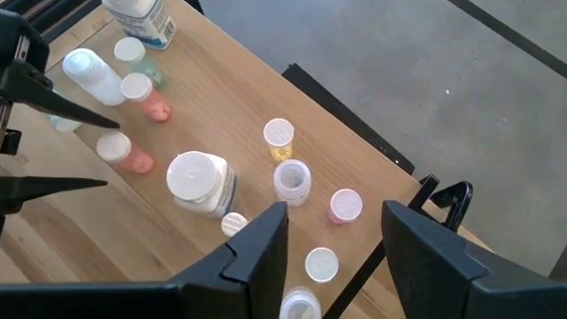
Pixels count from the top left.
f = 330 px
gripper to the white cap at (321,262) move?? left right up down fwd back
Give it in mm.
1 millimetre to the left, 122 millimetres down and 129 millimetres forward in the gripper frame.
left or right of the jaws: the pink bottle at (138,92)
It's left for the pink bottle at (138,92).
Give the straight-line distance between the white-capped bottle at (86,68) and the tool tip. Give it in mm.
It's 309 millimetres.
Along the approach axis, how far is the pink bottle at (138,92) ahead of the jaws? Give it in mm.
Roughly 203 millimetres ahead of the tips.
